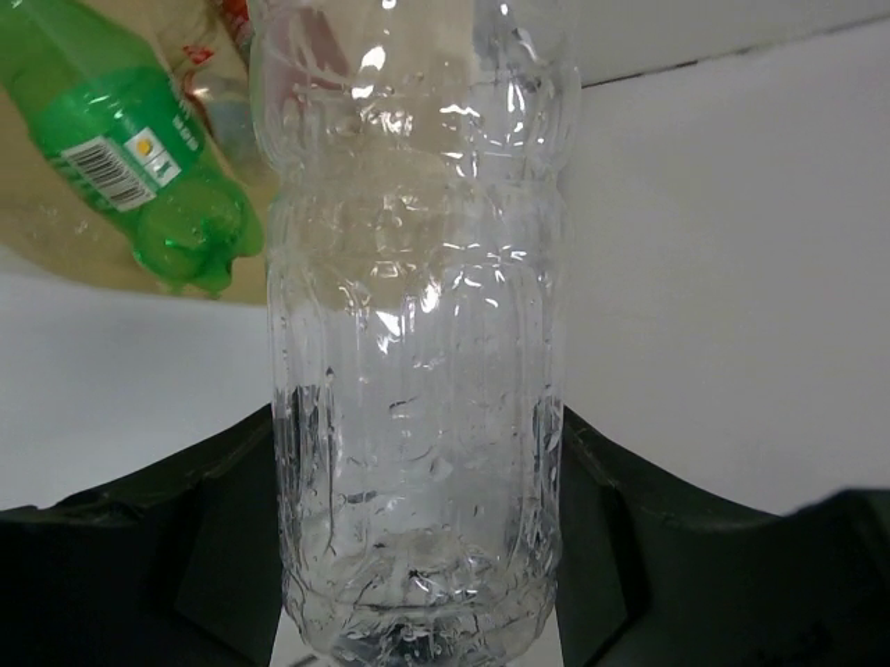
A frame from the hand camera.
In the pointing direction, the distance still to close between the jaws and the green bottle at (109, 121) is 10.6 cm.
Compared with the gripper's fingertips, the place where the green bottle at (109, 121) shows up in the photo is higher.
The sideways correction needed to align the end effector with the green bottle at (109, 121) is 11.9 cm left.
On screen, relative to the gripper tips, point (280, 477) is lower.
